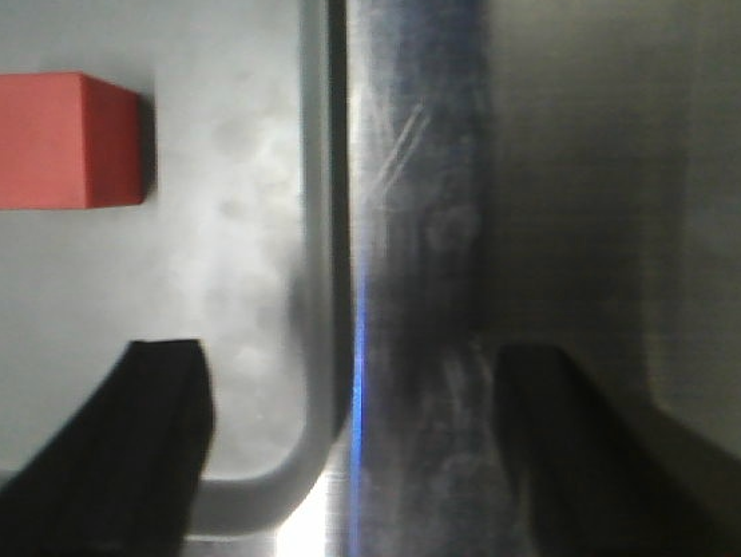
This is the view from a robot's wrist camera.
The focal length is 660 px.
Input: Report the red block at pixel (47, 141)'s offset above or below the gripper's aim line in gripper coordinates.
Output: Up by 2.7 cm.
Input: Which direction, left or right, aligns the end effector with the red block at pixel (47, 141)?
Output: left
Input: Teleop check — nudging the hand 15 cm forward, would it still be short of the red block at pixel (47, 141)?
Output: No.
